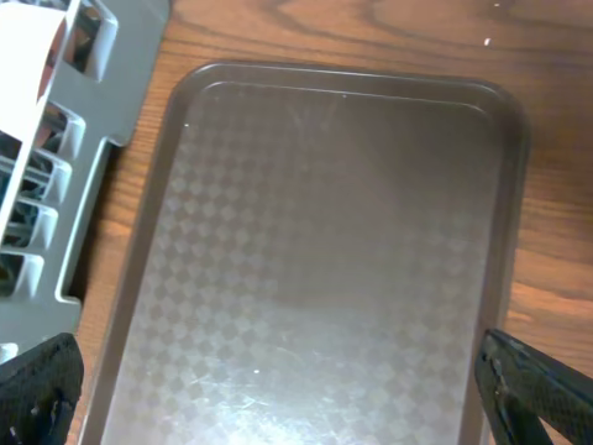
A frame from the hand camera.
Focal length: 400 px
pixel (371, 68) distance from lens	35.0 cm
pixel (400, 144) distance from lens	33.3 cm
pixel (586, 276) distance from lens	29.2 cm
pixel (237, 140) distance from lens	36.1 cm
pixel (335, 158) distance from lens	34.1 cm
